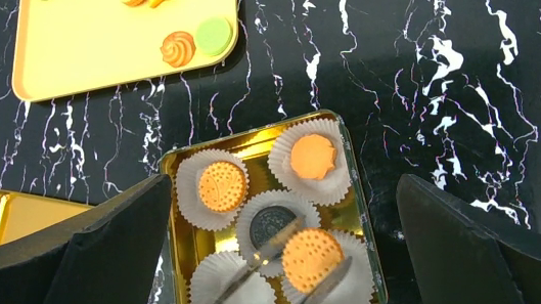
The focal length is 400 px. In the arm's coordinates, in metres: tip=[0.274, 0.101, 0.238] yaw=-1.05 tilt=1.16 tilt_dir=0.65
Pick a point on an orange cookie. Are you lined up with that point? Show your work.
Orange cookie: at (311, 254)
Where the gripper would land, going straight down: (360, 218)
Error right in the picture ~ -0.032 m
Error up in the picture ~ -0.029 m
Picture right, in the arm's axes = (cos(yaw), sin(yaw)) = (cos(-1.05), sin(-1.05)) = (0.498, -0.867)
Picture up, in the arm's axes = (-sin(yaw), cos(yaw)) = (0.867, 0.498)
Move = error right * picture right + error up * picture up = -0.032 * (0.498, -0.867) + (-0.029) * (0.867, 0.498) = (-0.041, 0.013) m
Target = tip + move = (0.274, 0.101) + (-0.041, 0.013) = (0.233, 0.114) m
Distance to move = sqrt((-0.041)**2 + 0.013**2) = 0.043 m
Lined up (within 0.02 m)? 0.043 >= 0.02, so no
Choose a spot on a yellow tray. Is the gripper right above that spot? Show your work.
Yellow tray: at (82, 41)
Where the gripper would land, going straight down: (360, 218)
Error right in the picture ~ -0.329 m
Error up in the picture ~ 0.223 m
Picture right, in the arm's axes = (cos(yaw), sin(yaw)) = (cos(-1.05), sin(-1.05)) = (0.498, -0.867)
Picture up, in the arm's axes = (-sin(yaw), cos(yaw)) = (0.867, 0.498)
Move = error right * picture right + error up * picture up = -0.329 * (0.498, -0.867) + 0.223 * (0.867, 0.498) = (0.029, 0.396) m
Target = tip + move = (0.274, 0.101) + (0.029, 0.396) = (0.303, 0.497) m
Distance to move = sqrt(0.029**2 + 0.396**2) = 0.397 m
Lined up (within 0.02 m)? 0.397 >= 0.02, so no
